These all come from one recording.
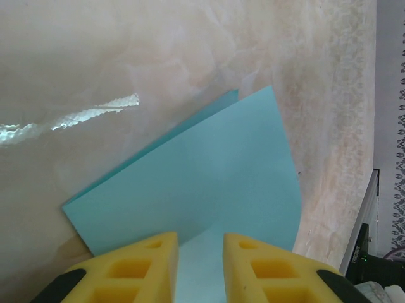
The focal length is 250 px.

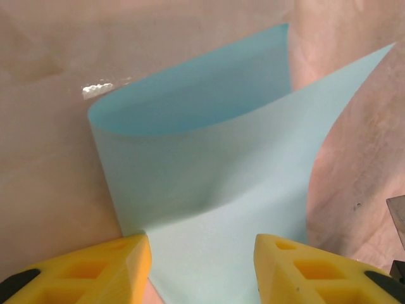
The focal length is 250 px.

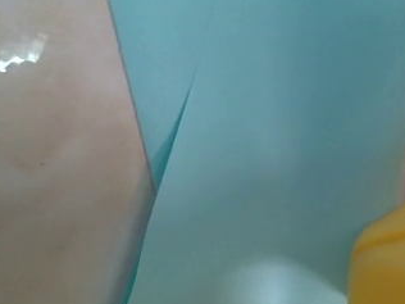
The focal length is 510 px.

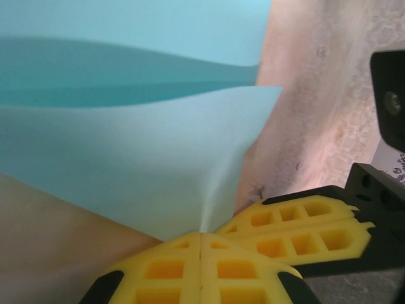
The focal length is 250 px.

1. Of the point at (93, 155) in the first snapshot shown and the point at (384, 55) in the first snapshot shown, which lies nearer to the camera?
Going with the point at (93, 155) in the first snapshot shown.
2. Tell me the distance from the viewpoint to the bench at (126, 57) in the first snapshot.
Depth: 8.1 centimeters.
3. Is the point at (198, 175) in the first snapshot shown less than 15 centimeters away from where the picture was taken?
yes
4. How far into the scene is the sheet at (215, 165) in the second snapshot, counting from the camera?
Close to 10.1 centimeters.
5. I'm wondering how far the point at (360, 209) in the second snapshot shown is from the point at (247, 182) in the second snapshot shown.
They're about 14.8 centimeters apart.
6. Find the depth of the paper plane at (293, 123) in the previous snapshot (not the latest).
Looks like 8.6 centimeters.
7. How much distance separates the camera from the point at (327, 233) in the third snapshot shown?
The point at (327, 233) in the third snapshot shown sits about 9.5 centimeters away.
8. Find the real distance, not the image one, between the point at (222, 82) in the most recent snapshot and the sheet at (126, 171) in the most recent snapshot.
Somewhere around 4.2 centimeters.
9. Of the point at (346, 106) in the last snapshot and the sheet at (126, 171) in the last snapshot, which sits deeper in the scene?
The point at (346, 106) in the last snapshot is deeper.
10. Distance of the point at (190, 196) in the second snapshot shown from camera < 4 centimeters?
no
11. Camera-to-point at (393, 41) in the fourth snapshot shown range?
Roughly 25.3 centimeters from the viewpoint.
